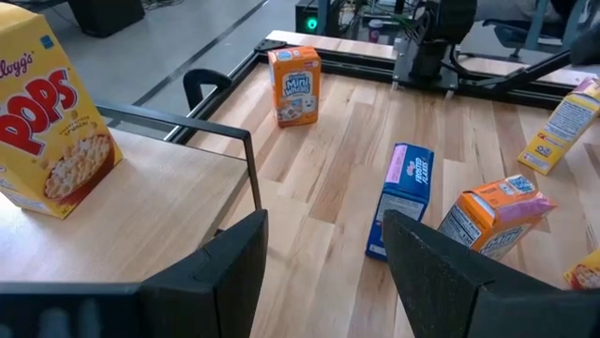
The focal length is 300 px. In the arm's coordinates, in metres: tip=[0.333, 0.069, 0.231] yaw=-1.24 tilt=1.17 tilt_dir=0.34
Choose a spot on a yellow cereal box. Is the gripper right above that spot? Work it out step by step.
Yellow cereal box: pixel (59, 149)
Going straight down, the gripper lands: below the picture
Offset right in the picture ≈ -0.181 m
Offset up in the picture ≈ 0.096 m
Picture right, in the arm's axes = (cos(yaw), sin(yaw)) = (cos(-1.24), sin(-1.24)) = (0.325, -0.946)
Picture up, in the arm's axes = (-sin(yaw), cos(yaw)) = (0.946, 0.325)
Move = offset right × picture right + offset up × picture up = -0.181 × (0.325, -0.946) + 0.096 × (0.946, 0.325) = (0.032, 0.202) m
Goal = tip + move = (0.333, 0.069) + (0.032, 0.202) = (0.365, 0.271) m
Length of the move = √(0.032² + 0.202²) = 0.205 m
Lined up (within 0.02 m)? 0.205 ≥ 0.02, so no
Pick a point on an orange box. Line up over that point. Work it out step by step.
Orange box: pixel (499, 210)
Going straight down, the gripper lands: below the picture
Offset right in the picture ≈ 0.156 m
Offset up in the picture ≈ 0.100 m
Picture right, in the arm's axes = (cos(yaw), sin(yaw)) = (cos(-1.24), sin(-1.24)) = (0.325, -0.946)
Picture up, in the arm's axes = (-sin(yaw), cos(yaw)) = (0.946, 0.325)
Move = offset right × picture right + offset up × picture up = 0.156 × (0.325, -0.946) + 0.100 × (0.946, 0.325) = (0.145, -0.115) m
Goal = tip + move = (0.333, 0.069) + (0.145, -0.115) = (0.478, -0.046) m
Length of the move = √(0.145² + (-0.115)²) = 0.185 m
Lined up before moving (within 0.02 m)? 0.185 ≥ 0.02, so no
